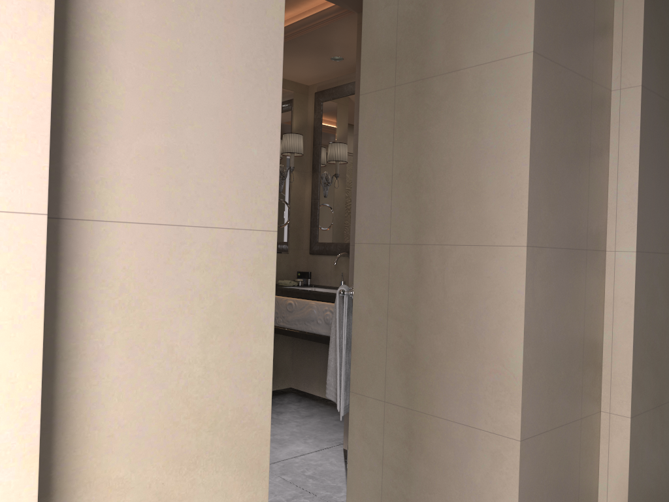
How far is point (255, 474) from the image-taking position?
3.88ft

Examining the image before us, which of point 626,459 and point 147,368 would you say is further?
point 626,459

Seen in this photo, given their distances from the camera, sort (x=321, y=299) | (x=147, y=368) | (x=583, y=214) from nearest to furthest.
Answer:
(x=147, y=368) → (x=583, y=214) → (x=321, y=299)

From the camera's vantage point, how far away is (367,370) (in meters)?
2.40

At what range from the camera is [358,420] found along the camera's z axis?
243 centimetres

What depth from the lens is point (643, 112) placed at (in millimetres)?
2227

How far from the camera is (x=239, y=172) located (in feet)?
3.75

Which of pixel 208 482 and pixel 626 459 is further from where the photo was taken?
pixel 626 459

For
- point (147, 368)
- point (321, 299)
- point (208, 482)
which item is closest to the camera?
point (147, 368)

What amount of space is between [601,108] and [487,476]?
4.70 feet

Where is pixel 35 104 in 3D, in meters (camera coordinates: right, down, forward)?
(-0.41, -0.20, 0.79)

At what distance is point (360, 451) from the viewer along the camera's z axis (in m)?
2.42

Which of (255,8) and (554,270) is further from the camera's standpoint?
(554,270)

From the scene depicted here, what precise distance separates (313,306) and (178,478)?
283 centimetres

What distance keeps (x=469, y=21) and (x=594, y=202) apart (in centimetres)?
83

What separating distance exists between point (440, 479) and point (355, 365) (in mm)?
573

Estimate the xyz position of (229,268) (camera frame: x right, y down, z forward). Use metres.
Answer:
(-0.20, 0.04, 1.13)

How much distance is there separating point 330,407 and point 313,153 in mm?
1981

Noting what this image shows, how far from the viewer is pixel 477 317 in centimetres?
201

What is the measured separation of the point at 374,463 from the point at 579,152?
1445 millimetres

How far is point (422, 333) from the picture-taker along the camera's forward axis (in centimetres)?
219

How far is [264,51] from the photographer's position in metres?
1.18

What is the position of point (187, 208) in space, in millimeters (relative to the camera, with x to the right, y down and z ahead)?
(-272, -78, 1068)
